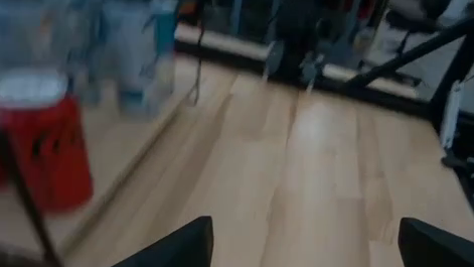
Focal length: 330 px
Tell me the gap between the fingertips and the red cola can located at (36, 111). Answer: approx. 25.4 cm
